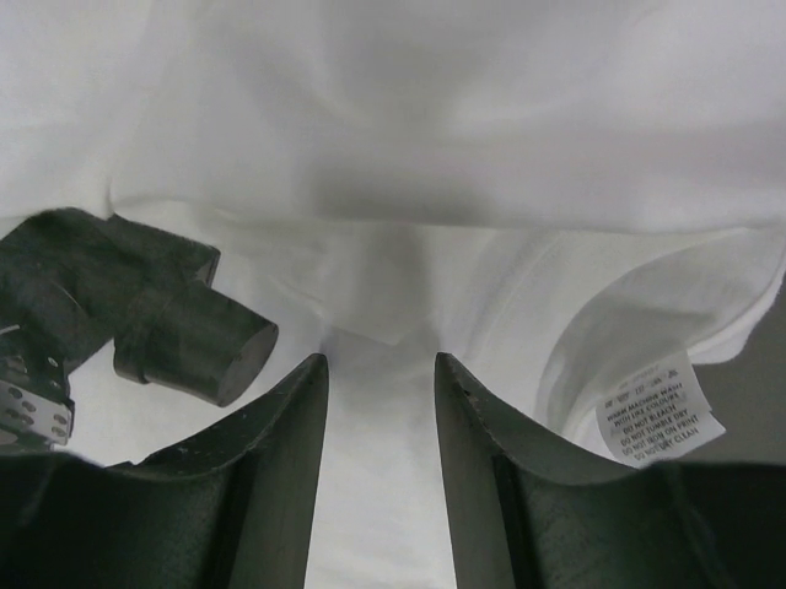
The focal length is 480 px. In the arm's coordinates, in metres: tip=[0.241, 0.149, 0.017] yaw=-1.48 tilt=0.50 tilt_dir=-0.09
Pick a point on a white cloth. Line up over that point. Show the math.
White cloth: at (303, 135)
Spot straight below the gripper: (379, 356)
Gap right in the picture ≈ -0.018 m
Gap up in the picture ≈ 0.069 m
Picture right, in the arm's axes = (cos(yaw), sin(yaw)) = (cos(-1.48), sin(-1.48)) = (0.091, -0.996)
Picture up, in the arm's axes = (-sin(yaw), cos(yaw)) = (0.996, 0.091)
Move = gap right × picture right + gap up × picture up = -0.018 × (0.091, -0.996) + 0.069 × (0.996, 0.091) = (0.067, 0.024) m
Target = tip + move = (0.241, 0.149) + (0.067, 0.024) = (0.308, 0.173) m
Length of the move = √(0.067² + 0.024²) = 0.071 m
Lined up before the move (within 0.02 m)? 0.071 ≥ 0.02, so no
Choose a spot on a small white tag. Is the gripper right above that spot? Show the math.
Small white tag: at (656, 417)
Spot straight below the gripper: (379, 356)
Gap right in the picture ≈ 0.068 m
Gap up in the picture ≈ 0.001 m
Picture right, in the arm's axes = (cos(yaw), sin(yaw)) = (cos(-1.48), sin(-1.48)) = (0.091, -0.996)
Picture up, in the arm's axes = (-sin(yaw), cos(yaw)) = (0.996, 0.091)
Move = gap right × picture right + gap up × picture up = 0.068 × (0.091, -0.996) + 0.001 × (0.996, 0.091) = (0.007, -0.068) m
Target = tip + move = (0.241, 0.149) + (0.007, -0.068) = (0.248, 0.081) m
Length of the move = √(0.007² + (-0.068)²) = 0.068 m
Lined up (within 0.02 m)? 0.068 ≥ 0.02, so no
